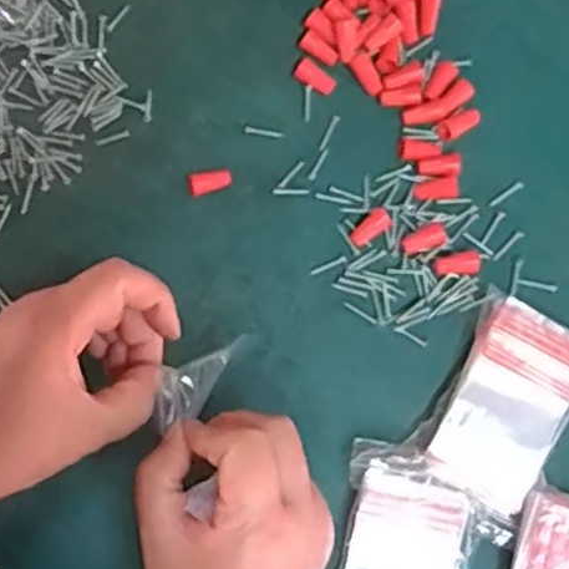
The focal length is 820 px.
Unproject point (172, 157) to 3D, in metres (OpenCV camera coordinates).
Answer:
(-0.063, -0.070, 0.462)

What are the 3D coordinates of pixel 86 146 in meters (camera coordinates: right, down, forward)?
(-0.111, -0.076, 0.460)

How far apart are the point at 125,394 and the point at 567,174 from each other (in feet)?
0.914

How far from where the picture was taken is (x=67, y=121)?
0.462 meters

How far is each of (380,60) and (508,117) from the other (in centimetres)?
7.8

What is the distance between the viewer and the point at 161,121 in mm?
466

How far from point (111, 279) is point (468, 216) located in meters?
0.216

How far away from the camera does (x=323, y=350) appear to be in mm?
436

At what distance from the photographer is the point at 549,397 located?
1.392 feet

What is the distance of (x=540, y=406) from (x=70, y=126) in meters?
0.293

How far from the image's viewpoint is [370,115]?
0.473 meters

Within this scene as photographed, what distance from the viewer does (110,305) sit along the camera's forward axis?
334 mm

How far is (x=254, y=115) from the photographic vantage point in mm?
468

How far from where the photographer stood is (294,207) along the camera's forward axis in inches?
18.01

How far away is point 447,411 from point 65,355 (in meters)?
0.199

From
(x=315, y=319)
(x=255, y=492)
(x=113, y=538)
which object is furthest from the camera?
(x=315, y=319)

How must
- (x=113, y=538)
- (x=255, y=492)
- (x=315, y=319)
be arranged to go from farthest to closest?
1. (x=315, y=319)
2. (x=113, y=538)
3. (x=255, y=492)

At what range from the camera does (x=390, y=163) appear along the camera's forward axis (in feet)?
1.534

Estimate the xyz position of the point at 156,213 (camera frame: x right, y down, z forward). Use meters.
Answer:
(-0.071, -0.038, 0.454)

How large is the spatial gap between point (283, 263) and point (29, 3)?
20.9 centimetres

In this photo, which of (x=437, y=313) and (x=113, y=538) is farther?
(x=437, y=313)

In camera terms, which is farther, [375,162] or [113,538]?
[375,162]

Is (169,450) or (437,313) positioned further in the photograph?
(437,313)
